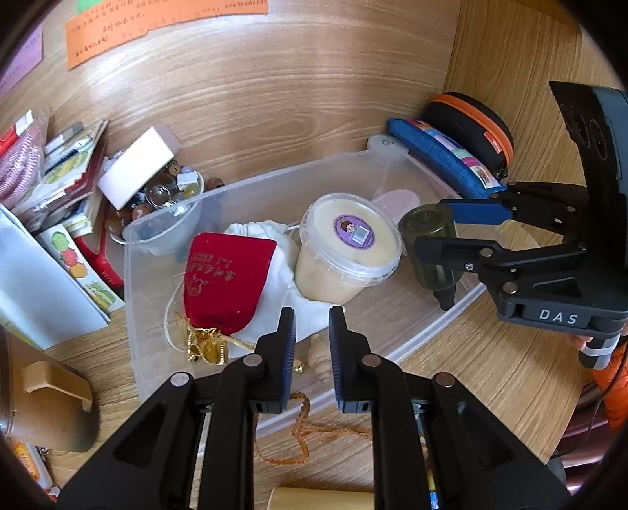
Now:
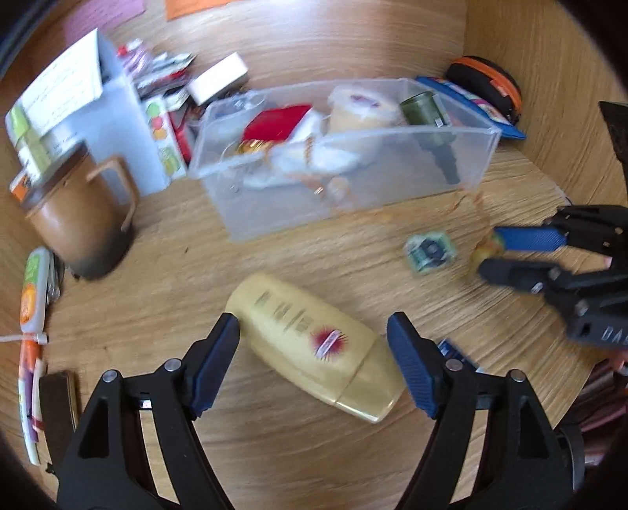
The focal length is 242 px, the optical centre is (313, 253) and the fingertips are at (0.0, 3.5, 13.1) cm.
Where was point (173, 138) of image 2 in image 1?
[96, 273]
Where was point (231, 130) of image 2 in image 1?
[167, 248]
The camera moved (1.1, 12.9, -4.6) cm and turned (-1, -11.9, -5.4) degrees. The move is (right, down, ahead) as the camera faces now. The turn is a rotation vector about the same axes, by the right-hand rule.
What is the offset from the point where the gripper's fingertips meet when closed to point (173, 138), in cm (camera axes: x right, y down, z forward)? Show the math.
Same point in image 1: (96, 273)
Lens distortion: too large to triangulate
Estimated depth: about 21.8 cm
Right of the camera: about -15.9 cm
Down from the camera: about -13.1 cm
From the fingertips = (right, down, depth) - fingertips = (-15.9, -13.1, 21.8) - (0.0, 3.5, 13.1) = (-15.9, -16.6, 8.7) cm
Between the fingers? no
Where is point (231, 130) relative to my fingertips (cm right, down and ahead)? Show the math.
Same point in image 1: (167, 248)
Lens distortion: too large to triangulate
Estimated depth: about 24.9 cm
Right of the camera: about -9.7 cm
Down from the camera: about -14.6 cm
From the fingertips = (right, down, depth) - fingertips = (-9.7, -14.6, 24.9) - (0.0, 3.5, 13.1) = (-9.7, -18.1, 11.8) cm
Between the fingers? no
